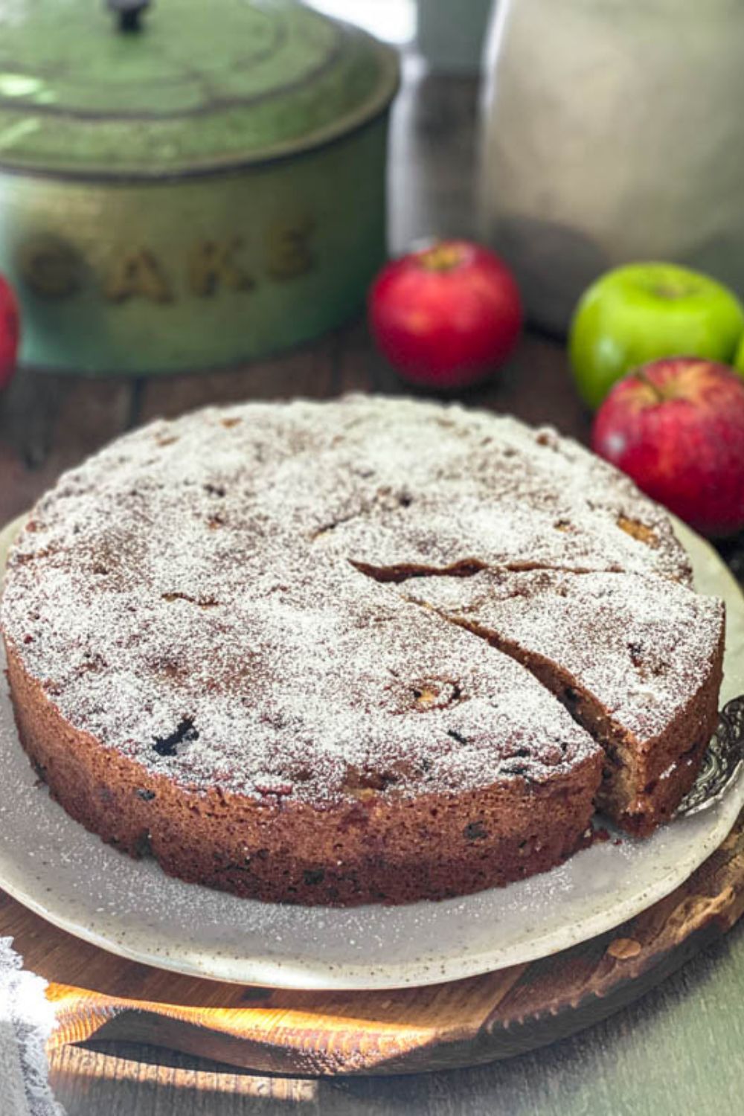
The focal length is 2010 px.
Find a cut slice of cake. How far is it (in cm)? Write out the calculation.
Location: (607, 669)
Edge pixels: (482, 571), (703, 749)
Span in the image = sqrt((703 - 482)**2 + (749 - 571)**2) = 284 px
Actual span ~ 9.6 cm
Distance from the camera = focal length * actual span / span in the image = 2010 * 9.6 / 284 = 67.9 cm
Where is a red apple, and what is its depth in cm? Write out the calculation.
Location: (445, 314)
Edge pixels: (373, 335), (518, 292)
Span in the image = sqrt((518 - 373)**2 + (335 - 292)**2) = 151 px
Actual span ~ 6.9 cm
Distance from the camera = focal length * actual span / span in the image = 2010 * 6.9 / 151 = 91.8 cm
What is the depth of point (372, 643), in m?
0.68
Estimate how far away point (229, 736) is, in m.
0.65
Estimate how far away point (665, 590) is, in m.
0.71
